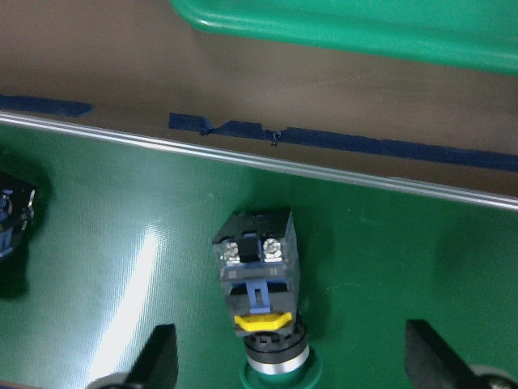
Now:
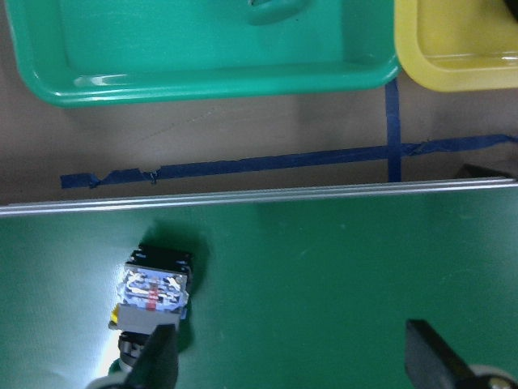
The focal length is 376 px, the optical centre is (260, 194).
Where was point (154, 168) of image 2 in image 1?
[279, 128]
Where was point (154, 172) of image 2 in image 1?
[279, 132]
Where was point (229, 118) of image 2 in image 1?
[385, 87]
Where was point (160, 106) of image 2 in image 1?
[307, 55]
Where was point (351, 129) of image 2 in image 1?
out of view
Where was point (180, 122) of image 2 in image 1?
[324, 80]
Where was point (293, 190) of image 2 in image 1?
[470, 192]
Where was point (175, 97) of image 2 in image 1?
[339, 46]
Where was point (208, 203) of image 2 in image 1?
[367, 184]
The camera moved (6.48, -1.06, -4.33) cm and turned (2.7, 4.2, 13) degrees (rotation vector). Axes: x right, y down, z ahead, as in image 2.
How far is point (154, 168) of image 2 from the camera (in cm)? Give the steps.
In image 1: (279, 128)
Lens distortion: small
Corrected for the turn = (279, 128) rotated by (-2.7, -4.2, -13) degrees = (238, 147)
Shift in x = 238 - 154 = 84 px
Pixels from centre = 238 - 260 = -22 px
Depth = (focal length * move right - pixels from centre * move ahead) / shift = (376 * 6.48 - (-22) * (-4.33)) / 84 = (2436.48 - 95.26) / 84 = 2341.22 / 84 = 27.9 cm
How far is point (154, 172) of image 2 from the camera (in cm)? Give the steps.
In image 1: (279, 132)
Lens distortion: small
Corrected for the turn = (279, 132) rotated by (-2.7, -4.2, -13) degrees = (239, 150)
Shift in x = 239 - 154 = 85 px
Pixels from centre = 239 - 260 = -21 px
Depth = (focal length * move right - pixels from centre * move ahead) / shift = (376 * 6.48 - (-21) * (-4.33)) / 85 = (2436.48 - 90.93) / 85 = 2345.55 / 85 = 27.6 cm
